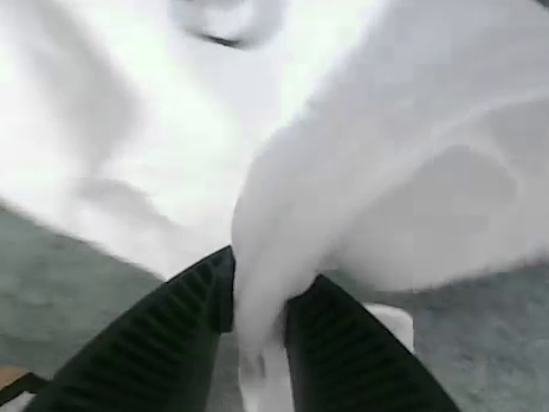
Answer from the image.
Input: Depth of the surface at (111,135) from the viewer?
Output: 19.4 cm
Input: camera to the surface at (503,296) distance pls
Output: 22.2 cm
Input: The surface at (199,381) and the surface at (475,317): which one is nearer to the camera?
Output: The surface at (199,381)
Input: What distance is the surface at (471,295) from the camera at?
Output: 22.3 cm
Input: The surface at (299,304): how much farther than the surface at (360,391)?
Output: 2.5 cm
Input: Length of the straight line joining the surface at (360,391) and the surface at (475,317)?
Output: 15.8 cm
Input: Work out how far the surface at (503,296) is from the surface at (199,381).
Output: 16.6 cm
